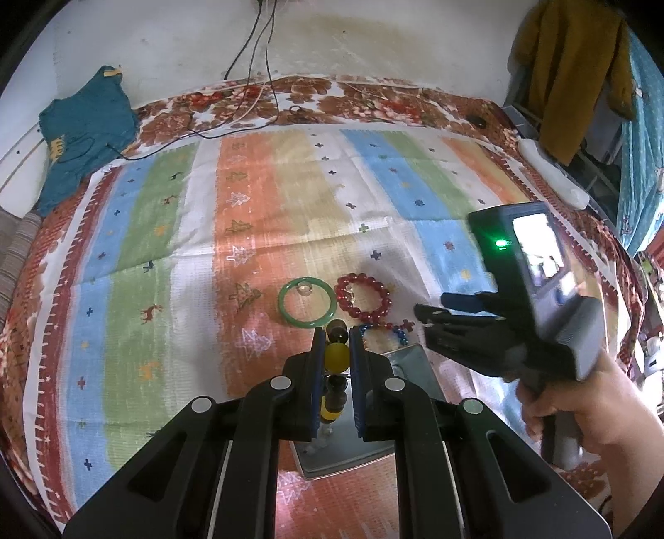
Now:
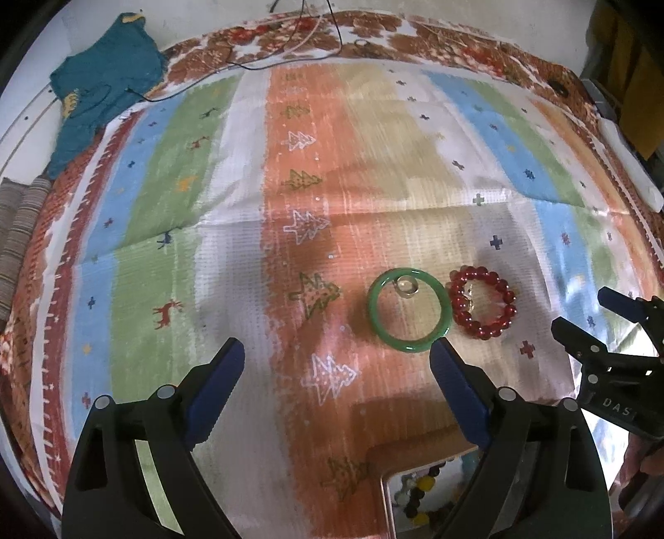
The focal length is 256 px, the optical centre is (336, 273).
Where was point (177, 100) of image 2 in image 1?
[149, 161]
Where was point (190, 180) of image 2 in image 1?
[164, 227]
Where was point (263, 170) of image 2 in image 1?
[214, 221]
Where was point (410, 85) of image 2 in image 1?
[327, 146]
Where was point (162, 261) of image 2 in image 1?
[147, 280]
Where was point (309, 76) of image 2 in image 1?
[249, 145]
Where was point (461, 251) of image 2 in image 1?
[347, 263]
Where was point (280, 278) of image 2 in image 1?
[224, 287]
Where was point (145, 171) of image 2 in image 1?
[129, 219]
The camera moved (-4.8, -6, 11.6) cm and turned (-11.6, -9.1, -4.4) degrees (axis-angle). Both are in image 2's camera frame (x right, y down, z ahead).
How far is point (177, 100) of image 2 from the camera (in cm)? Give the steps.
Match in image 1: (149, 161)
Lens distortion: too large to triangulate
Estimated depth ≈ 34.9 cm
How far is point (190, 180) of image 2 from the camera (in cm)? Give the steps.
Match in image 1: (164, 227)
Lens distortion: too large to triangulate
Estimated depth ≈ 25.5 cm
